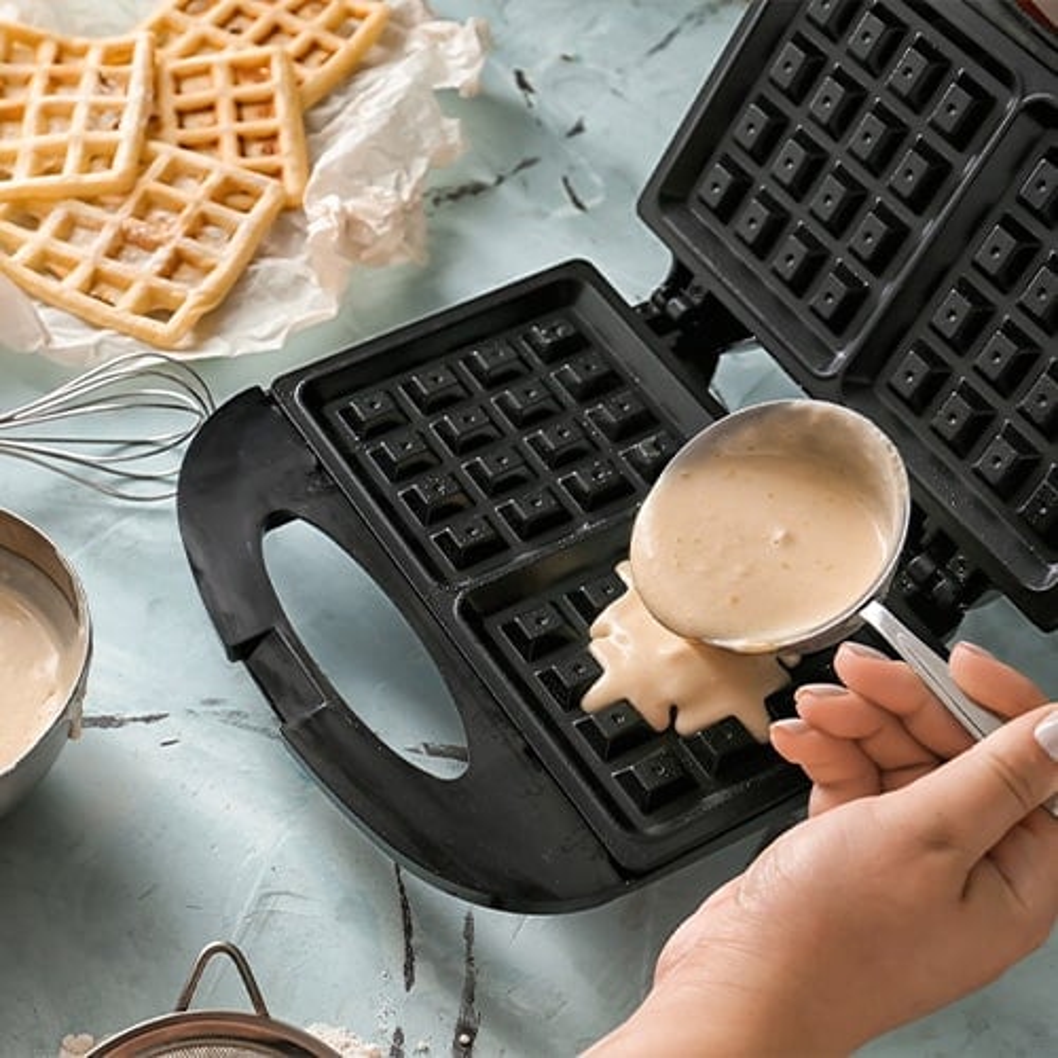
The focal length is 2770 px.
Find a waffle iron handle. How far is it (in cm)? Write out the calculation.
Pixel: (356, 767)
Endpoints: (191, 445), (546, 910)
Span in pixels = sqrt((546 - 191)^2 + (910 - 445)^2) = 585 px
Real span ≈ 21.0 cm
Depth = focal length * real span / span in pixels = 2770 * 21.0 / 585 = 99.4 cm
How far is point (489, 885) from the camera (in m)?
0.955
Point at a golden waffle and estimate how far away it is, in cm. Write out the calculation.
Pixel: (238, 113)
Endpoints: (159, 68), (307, 153)
Span in pixels = sqrt((307 - 159)^2 + (153 - 68)^2) = 171 px
Real span ≈ 7.8 cm
Depth = focal length * real span / span in pixels = 2770 * 7.8 / 171 = 126.4 cm
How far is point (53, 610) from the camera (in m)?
1.022
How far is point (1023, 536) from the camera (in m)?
1.011
